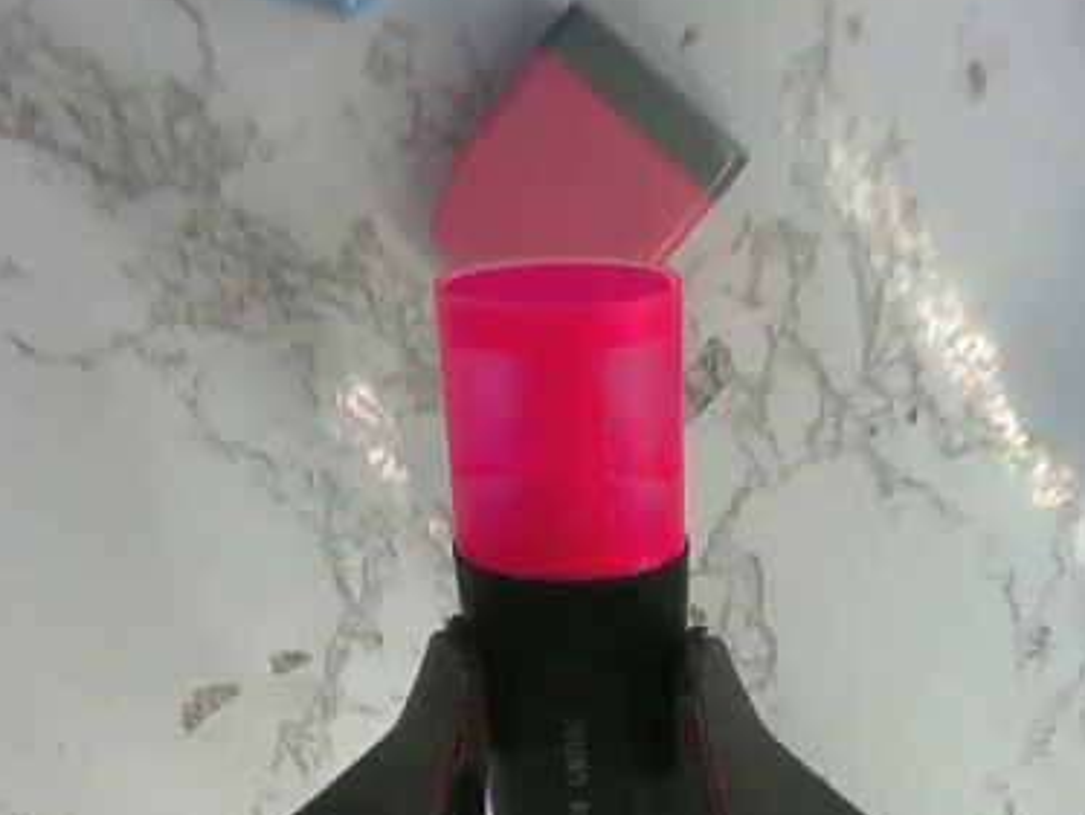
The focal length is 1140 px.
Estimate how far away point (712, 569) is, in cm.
25.7
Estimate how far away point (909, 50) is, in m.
0.23
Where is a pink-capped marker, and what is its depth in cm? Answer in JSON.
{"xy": [564, 349], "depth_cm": 11.3}
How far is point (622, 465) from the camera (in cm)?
11.9
